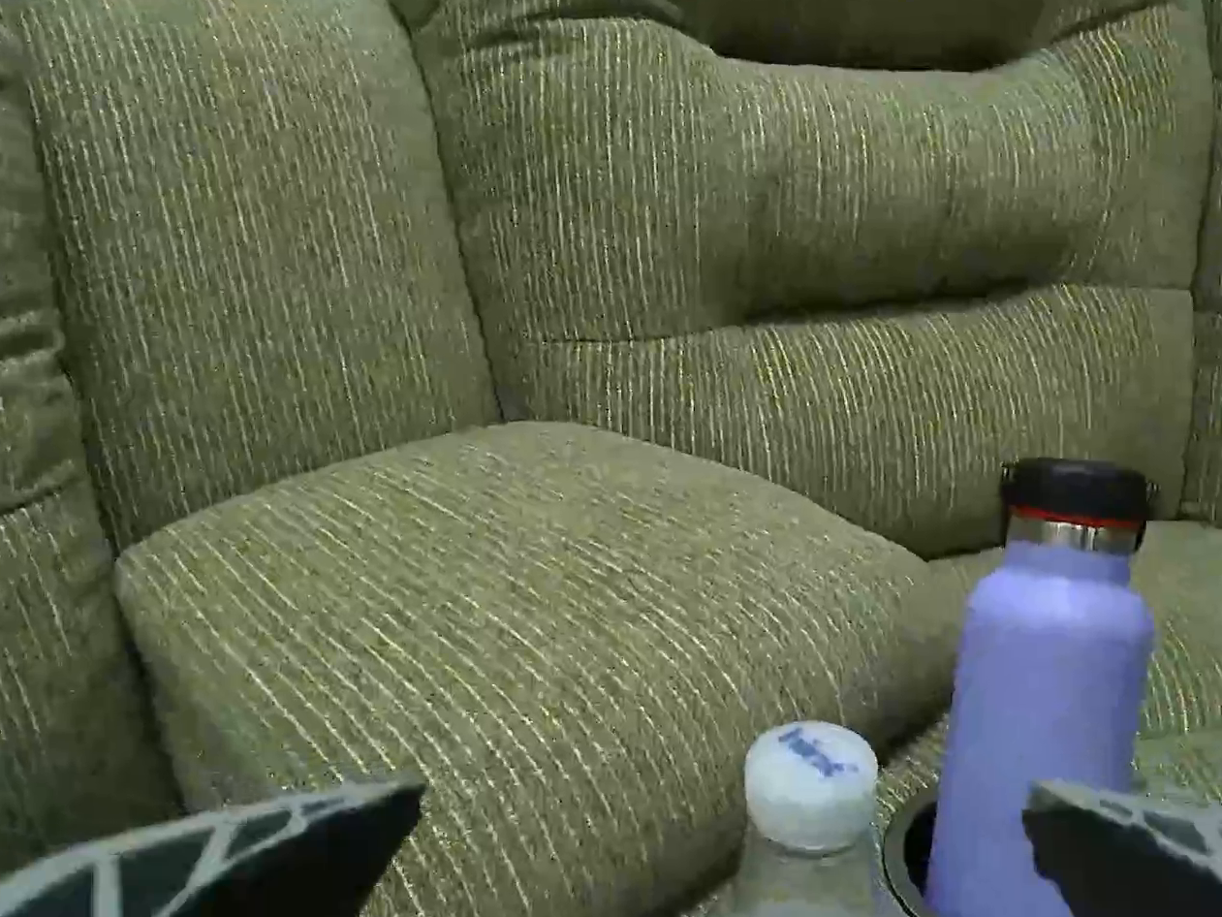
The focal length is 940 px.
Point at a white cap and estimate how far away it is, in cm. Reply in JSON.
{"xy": [809, 774], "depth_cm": 23.9}
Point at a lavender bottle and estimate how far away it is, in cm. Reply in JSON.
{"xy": [1059, 635], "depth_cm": 33.9}
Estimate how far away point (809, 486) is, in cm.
72.8
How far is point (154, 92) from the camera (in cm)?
54.5
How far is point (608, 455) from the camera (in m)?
0.550
